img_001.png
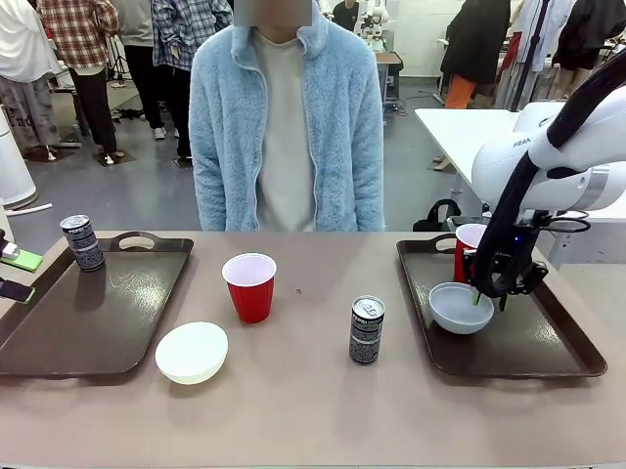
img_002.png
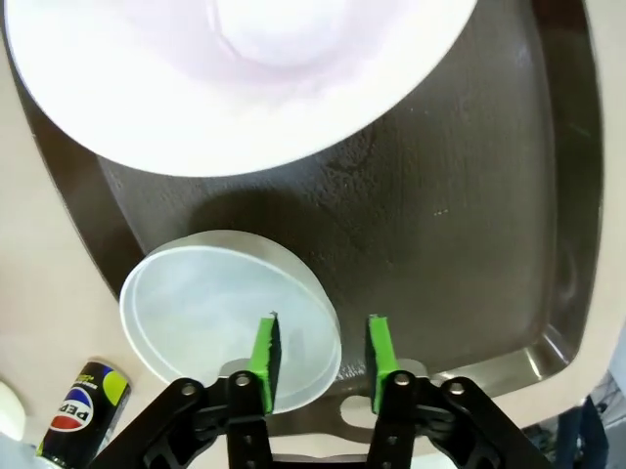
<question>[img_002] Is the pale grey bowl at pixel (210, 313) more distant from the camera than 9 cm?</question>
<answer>Yep.</answer>
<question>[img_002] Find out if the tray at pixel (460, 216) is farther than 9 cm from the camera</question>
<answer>Yep.</answer>
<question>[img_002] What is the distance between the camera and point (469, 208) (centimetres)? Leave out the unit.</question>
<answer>18.0</answer>
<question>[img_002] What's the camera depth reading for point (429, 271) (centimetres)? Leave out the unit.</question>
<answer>20.0</answer>
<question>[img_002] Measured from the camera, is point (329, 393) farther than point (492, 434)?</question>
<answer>Yep.</answer>
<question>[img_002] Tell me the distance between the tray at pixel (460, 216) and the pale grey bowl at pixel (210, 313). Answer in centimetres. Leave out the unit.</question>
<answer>14.6</answer>
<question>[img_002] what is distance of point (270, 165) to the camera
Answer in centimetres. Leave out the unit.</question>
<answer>6.0</answer>
